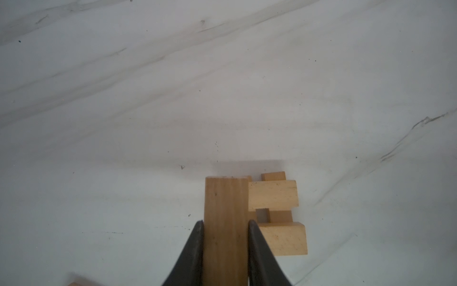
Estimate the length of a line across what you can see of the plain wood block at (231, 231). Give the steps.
Physical size ≈ 2.2 cm
Endpoints: (204, 231), (247, 231)
Size in the image = 247 − 204 = 43 px
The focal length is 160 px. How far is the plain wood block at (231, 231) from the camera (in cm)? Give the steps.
Distance = focal length × physical size ÷ size in the image = 160 × 2.2 ÷ 43 = 8.2 cm
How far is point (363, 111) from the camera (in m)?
0.217
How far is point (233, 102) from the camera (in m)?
0.216
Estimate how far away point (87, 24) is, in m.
0.237
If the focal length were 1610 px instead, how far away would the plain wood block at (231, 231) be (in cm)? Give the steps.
Distance = focal length × physical size ÷ size in the image = 1610 × 2.2 ÷ 43 = 82.4 cm
